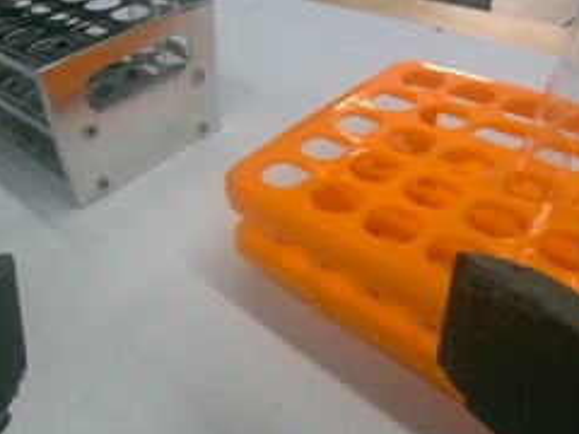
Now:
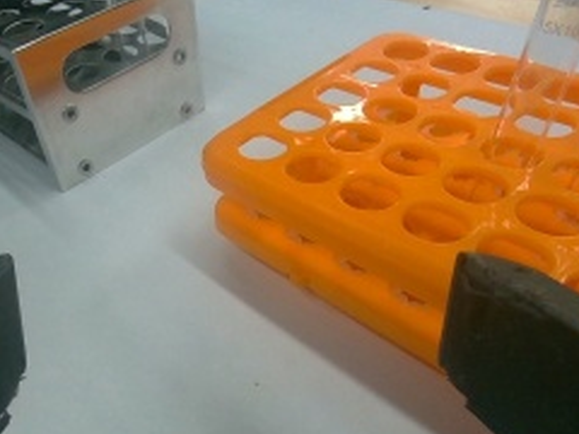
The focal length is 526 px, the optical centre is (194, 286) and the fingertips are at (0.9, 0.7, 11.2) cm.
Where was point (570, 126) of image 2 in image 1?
out of view
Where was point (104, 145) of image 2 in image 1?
[122, 163]
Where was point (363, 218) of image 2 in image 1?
[386, 249]
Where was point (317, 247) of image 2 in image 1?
[337, 273]
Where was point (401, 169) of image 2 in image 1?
[422, 200]
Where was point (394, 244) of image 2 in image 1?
[415, 275]
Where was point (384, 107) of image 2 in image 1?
[404, 136]
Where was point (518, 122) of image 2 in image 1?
[538, 156]
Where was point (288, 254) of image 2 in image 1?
[308, 279]
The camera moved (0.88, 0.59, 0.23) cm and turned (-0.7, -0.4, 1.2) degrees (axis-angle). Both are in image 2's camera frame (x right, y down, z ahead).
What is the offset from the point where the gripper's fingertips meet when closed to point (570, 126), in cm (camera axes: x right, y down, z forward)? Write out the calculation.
Same point in image 1: out of view, so can't triangulate
Depth by eye ≈ 17.6 cm
Right of the camera = (x - centre x) · depth / focal length = (570 - 194) · 17.6 / 526 = 12.6 cm
Down from the camera = (y - centre y) · depth / focal length = (126 - 286) · 17.6 / 526 = -5.4 cm
Offset = (right, down, depth) - fingertips = (12.6, -5.4, 17.6) - (0.9, 0.7, 11.2) = (11.7, -6.1, 6.4) cm
Between the fingers? no
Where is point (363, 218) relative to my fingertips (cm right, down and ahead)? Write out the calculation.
Same point in image 1: (386, 249)
Lens distortion: small
Corrected for the turn = (386, 249) rotated by (0.7, 0.4, -1.2) degrees = (389, 238)
Parallax in x = 389 - 363 = 26 px
Pixels from centre = 389 - 194 = 195 px
Depth = (focal length · move right - pixels from centre · move ahead) / parallax = (526 · 0.88 - 195 · 0.23) / 26 = (462.88 - 44.85) / 26 = 418.03 / 26 = 16.1 cm
Right of the camera = (x - centre x) · depth / focal length = (363 - 194) · 16.1 / 526 = 5.2 cm
Down from the camera = (y - centre y) · depth / focal length = (218 - 286) · 16.1 / 526 = -2.1 cm
Offset = (right, down, depth) - fingertips = (5.2, -2.1, 16.1) - (0.9, 0.7, 11.2) = (4.3, -2.8, 4.9) cm
Between the fingers? no
